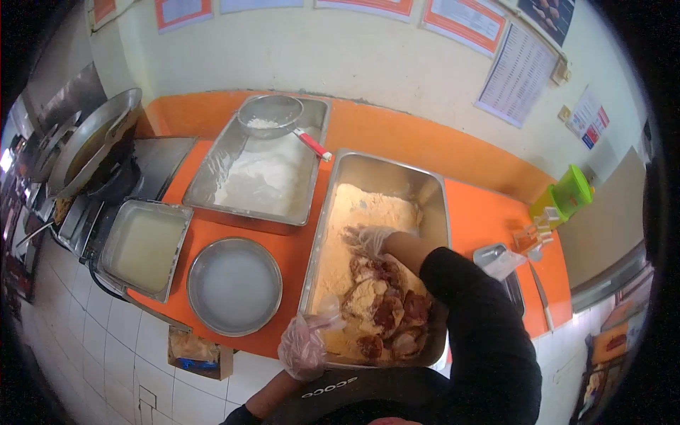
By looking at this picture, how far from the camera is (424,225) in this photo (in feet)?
1.976

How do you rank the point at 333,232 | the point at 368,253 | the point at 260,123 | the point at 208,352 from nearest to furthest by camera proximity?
the point at 368,253 < the point at 333,232 < the point at 260,123 < the point at 208,352

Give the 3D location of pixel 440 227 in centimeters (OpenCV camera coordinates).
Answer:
(30.6, 4.2, 52.7)

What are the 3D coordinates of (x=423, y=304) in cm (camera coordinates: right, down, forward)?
(23.4, 22.3, 45.0)

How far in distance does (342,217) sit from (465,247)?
0.467m

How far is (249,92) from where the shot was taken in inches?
29.39

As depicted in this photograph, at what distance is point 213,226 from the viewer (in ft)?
1.830

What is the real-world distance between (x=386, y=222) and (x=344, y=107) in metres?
0.479

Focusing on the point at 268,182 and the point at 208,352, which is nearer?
the point at 268,182

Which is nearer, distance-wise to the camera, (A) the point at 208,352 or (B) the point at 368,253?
(B) the point at 368,253

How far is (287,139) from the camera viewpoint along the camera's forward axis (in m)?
0.828

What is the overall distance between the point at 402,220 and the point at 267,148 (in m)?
0.543

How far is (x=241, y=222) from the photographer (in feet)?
1.843

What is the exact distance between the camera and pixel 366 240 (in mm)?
510

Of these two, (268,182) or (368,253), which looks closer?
(368,253)

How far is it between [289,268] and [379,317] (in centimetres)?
25.3

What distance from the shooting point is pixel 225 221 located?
0.562 m

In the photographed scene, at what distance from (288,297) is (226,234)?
9.49 inches

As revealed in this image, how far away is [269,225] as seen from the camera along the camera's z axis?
0.559m

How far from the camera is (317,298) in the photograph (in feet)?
1.630

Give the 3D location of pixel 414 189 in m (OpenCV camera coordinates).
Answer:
(0.281, -0.070, 0.654)

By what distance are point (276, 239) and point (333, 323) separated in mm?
301

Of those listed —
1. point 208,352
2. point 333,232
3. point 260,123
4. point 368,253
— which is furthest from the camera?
point 208,352
